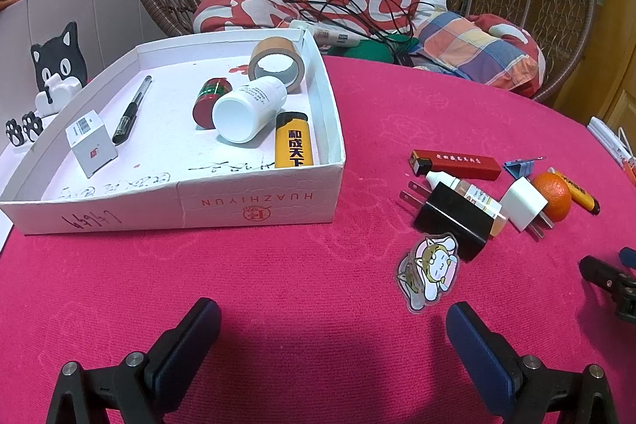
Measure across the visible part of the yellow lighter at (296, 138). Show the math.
True size: about 2.3 cm
Edges: (275, 140), (310, 137)
Apparent size = sqrt((310 - 275)^2 + (140 - 137)^2) = 35 px
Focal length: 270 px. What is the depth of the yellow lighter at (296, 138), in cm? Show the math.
Distance = focal length * true size / apparent size = 270 * 2.3 / 35 = 17.7 cm
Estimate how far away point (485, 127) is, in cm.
25.9
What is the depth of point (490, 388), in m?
0.065
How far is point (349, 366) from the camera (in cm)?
10.6
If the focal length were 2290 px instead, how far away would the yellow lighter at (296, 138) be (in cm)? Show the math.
Distance = focal length * true size / apparent size = 2290 * 2.3 / 35 = 150.5 cm
